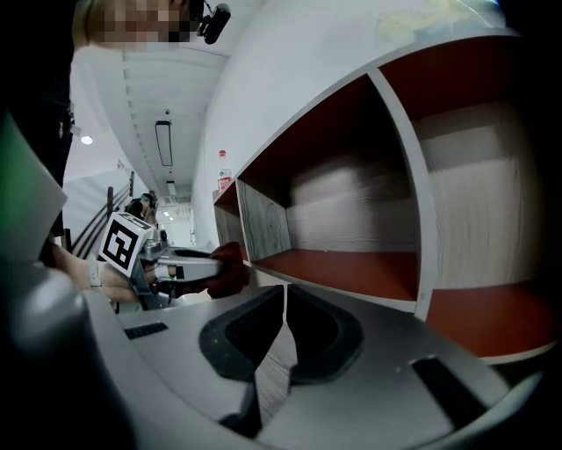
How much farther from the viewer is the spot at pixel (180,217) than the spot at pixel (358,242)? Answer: 340.5 centimeters
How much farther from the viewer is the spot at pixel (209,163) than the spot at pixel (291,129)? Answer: 90.8 centimeters
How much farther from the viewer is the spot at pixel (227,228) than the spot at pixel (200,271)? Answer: 39.9 centimeters
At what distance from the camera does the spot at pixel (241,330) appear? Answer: 6.2 centimeters
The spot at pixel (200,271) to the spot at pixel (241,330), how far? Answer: 14.7 centimeters
